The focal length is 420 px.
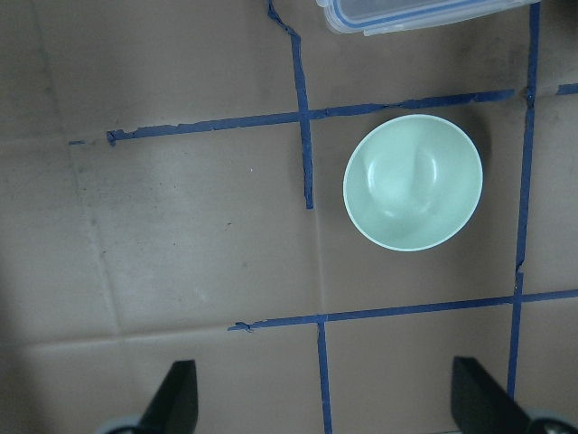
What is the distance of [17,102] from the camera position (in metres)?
0.42

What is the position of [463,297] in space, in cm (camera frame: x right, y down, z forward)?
(20.3, 9.9, 50.1)

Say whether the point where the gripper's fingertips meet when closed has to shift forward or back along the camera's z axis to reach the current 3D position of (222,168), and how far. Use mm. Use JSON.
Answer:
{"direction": "forward", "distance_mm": 290}

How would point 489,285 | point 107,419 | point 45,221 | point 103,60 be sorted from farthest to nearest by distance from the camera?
point 107,419 > point 489,285 > point 45,221 > point 103,60

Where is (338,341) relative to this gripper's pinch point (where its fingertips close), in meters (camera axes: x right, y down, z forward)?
(0.043, 0.097, 0.355)

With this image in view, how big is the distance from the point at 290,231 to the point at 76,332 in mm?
289

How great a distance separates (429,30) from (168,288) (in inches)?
15.68

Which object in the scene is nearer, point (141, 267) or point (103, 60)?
point (103, 60)

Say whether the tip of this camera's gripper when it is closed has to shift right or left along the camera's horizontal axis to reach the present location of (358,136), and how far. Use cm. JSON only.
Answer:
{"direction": "right", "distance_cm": 5.8}

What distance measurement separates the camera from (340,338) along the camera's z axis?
0.51m

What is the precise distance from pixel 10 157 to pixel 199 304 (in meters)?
0.26

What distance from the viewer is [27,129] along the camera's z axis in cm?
43.3

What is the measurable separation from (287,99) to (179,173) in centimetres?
14.0

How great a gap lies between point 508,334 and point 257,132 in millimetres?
394

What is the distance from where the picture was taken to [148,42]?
41.2 centimetres

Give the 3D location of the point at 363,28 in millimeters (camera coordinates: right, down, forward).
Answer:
(58, -157, 352)

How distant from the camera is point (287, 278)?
0.49 metres

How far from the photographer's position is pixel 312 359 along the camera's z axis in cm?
52.2

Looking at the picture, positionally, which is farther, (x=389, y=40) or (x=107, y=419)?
(x=107, y=419)

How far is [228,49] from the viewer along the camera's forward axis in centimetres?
41.6

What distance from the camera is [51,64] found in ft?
1.36

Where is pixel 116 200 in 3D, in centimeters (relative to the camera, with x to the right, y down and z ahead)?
(-19.4, -1.5, 45.7)

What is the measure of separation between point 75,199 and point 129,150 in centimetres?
8.4

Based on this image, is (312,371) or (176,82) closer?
(176,82)

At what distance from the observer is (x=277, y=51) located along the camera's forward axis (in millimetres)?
418

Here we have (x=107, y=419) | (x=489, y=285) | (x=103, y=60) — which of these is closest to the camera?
(x=103, y=60)

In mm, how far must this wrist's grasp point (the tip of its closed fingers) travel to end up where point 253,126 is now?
322
